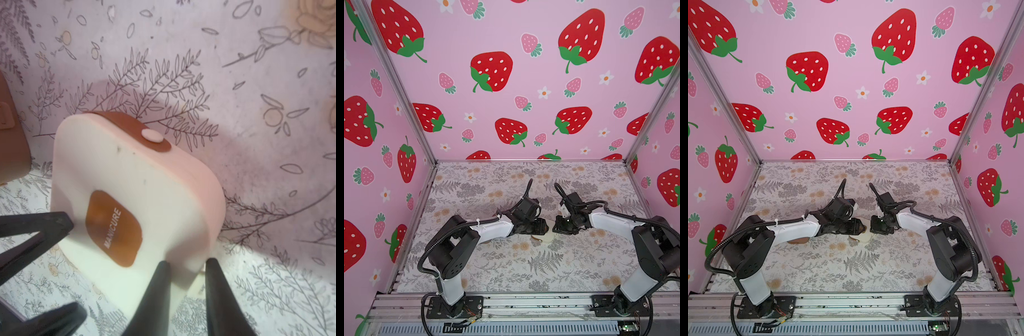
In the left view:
**Question:** Identify whether the cream case near (142, 180) is left or right of the gripper in the image. Answer in JSON.
**Answer:** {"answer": "left"}

**Question:** Work out how far the cream case near (142, 180) is from the camera's viewpoint. Report lengths in inches. No need to be exact. Answer in JSON.
**Answer:** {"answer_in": 4}

